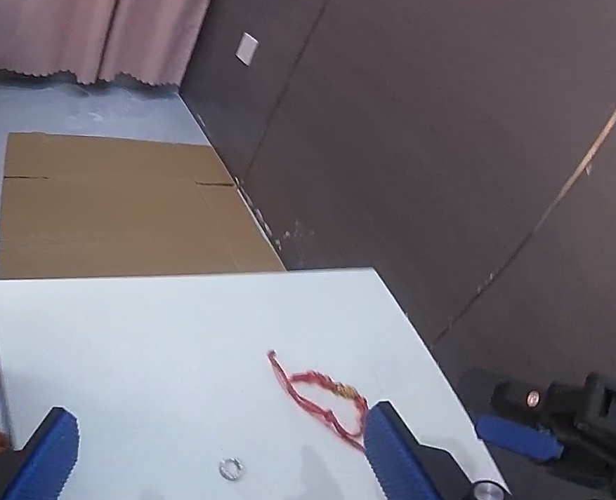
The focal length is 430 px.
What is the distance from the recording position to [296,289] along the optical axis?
0.357 meters

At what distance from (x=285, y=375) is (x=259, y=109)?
3.555 ft

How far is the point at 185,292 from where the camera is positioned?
0.981ft

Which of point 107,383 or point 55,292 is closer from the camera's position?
point 107,383

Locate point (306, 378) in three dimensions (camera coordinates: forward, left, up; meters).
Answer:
(0.289, -0.001, -0.088)

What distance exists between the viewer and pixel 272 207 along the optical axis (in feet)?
3.901

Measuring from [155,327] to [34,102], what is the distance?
138.9 cm

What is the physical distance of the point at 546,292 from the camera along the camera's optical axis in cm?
61.1

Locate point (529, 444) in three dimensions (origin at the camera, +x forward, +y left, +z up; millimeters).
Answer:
(221, -142, -112)

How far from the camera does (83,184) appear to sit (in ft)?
3.358

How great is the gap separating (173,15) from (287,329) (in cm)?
146.4

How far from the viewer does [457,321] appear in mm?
743

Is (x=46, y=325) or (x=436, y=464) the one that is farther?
(x=46, y=325)

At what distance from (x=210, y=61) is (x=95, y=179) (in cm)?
69.8

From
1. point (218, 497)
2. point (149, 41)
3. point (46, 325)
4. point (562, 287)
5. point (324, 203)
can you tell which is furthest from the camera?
point (149, 41)

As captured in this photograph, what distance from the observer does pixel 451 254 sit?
2.486 feet

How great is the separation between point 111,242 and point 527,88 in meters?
0.916

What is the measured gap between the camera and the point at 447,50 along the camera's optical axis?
2.445 ft

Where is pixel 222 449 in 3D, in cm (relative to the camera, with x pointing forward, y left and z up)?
(22.2, 4.6, -11.3)

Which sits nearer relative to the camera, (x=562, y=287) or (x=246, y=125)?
(x=562, y=287)

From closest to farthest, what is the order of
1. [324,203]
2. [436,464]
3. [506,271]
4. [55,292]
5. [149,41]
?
[436,464] → [55,292] → [506,271] → [324,203] → [149,41]

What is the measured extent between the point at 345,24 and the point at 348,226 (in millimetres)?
493

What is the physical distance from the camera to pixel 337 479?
0.242m
